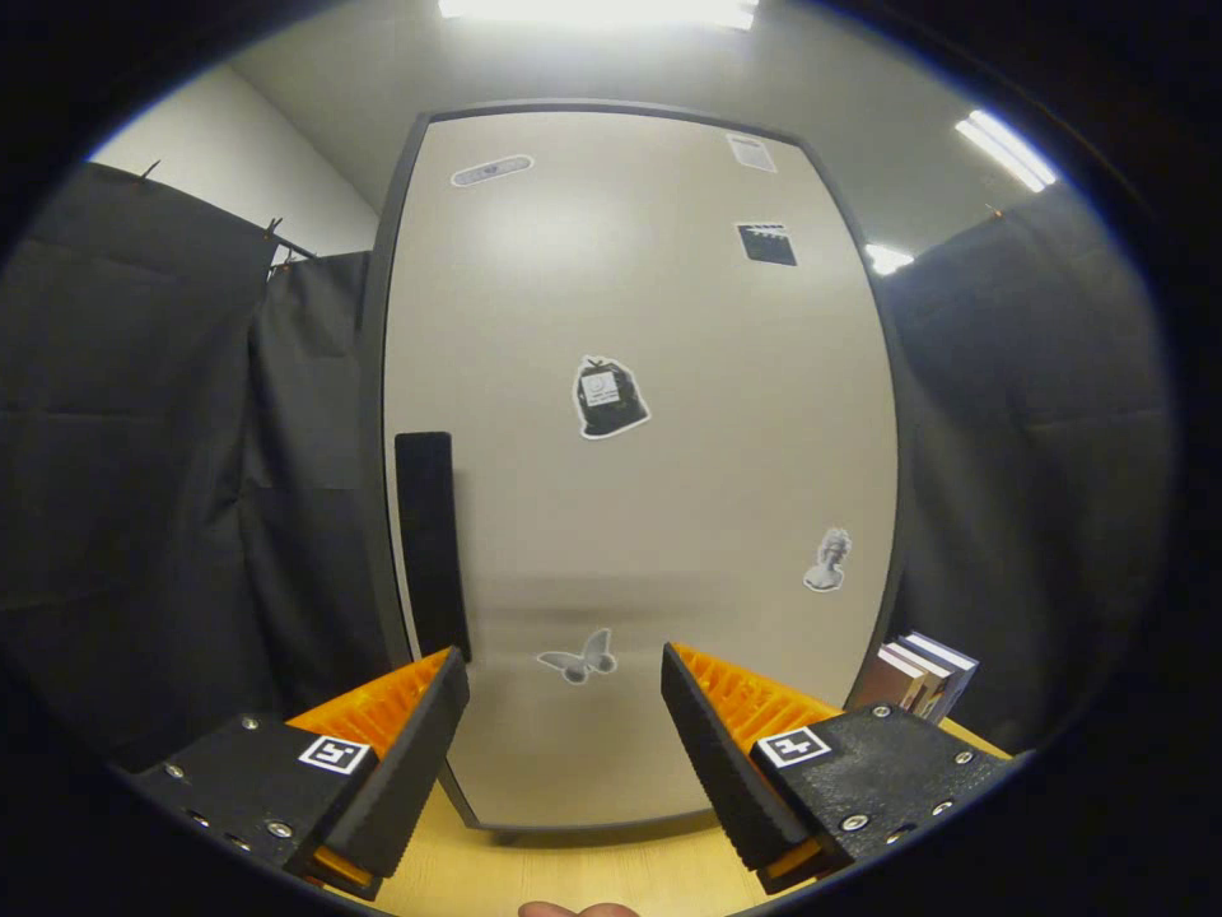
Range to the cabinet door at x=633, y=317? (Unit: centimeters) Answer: Around 23.7 cm.
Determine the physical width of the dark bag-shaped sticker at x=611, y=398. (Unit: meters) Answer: About 0.038 m.
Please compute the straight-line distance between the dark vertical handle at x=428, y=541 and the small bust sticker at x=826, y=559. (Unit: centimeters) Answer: My estimate is 26.3 cm.
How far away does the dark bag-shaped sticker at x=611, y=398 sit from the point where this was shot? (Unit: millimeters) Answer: 240 mm from the camera.
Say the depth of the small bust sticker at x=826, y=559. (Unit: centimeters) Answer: It's 24.7 cm away.
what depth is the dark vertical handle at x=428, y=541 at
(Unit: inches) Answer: That's 8.9 in.
